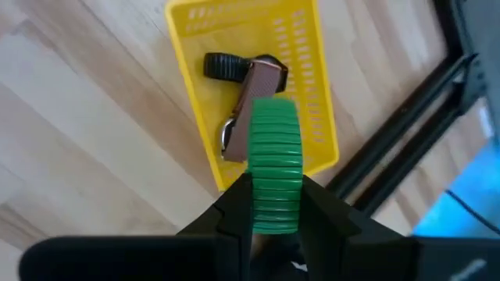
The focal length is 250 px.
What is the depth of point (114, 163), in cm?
21.2
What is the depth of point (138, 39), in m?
0.201
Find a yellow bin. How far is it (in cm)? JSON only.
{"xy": [247, 28], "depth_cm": 22.9}
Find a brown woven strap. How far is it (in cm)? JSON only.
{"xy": [261, 82], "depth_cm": 20.4}
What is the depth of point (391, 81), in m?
0.319
